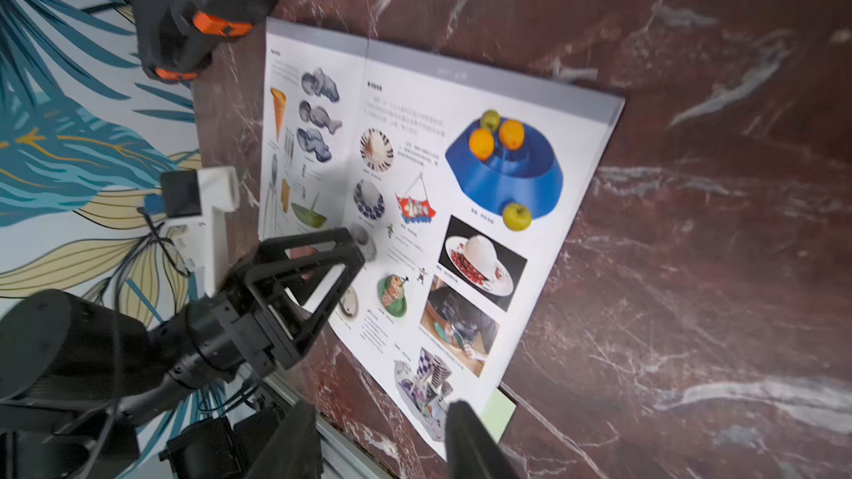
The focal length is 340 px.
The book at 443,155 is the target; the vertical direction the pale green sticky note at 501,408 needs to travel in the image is up.
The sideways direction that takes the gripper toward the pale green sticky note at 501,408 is right.
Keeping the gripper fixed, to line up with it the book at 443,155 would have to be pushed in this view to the left.
